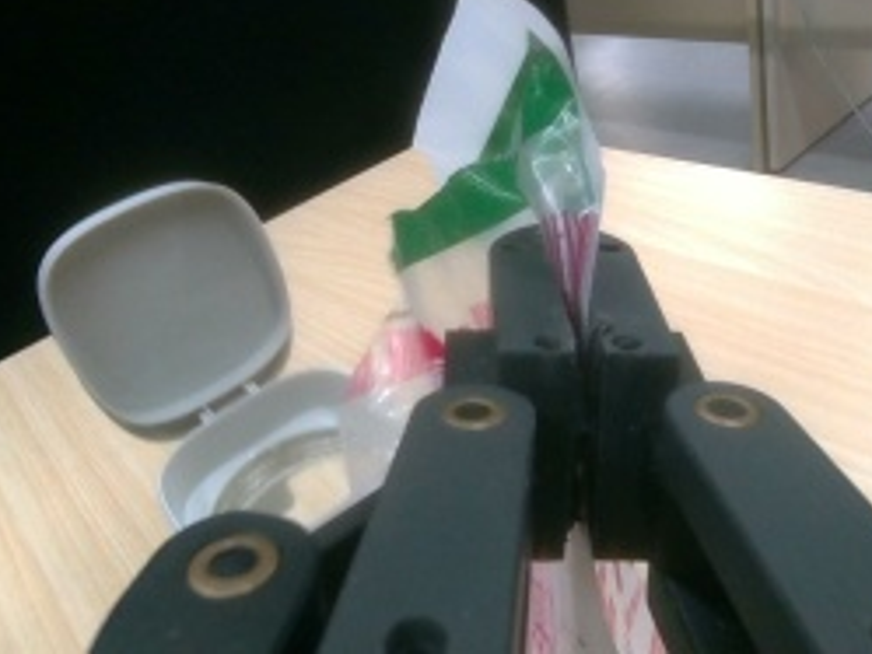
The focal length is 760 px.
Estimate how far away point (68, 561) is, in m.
0.361
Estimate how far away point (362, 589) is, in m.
0.050
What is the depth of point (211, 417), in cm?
25.9
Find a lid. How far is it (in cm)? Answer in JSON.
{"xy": [159, 274], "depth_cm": 25.2}
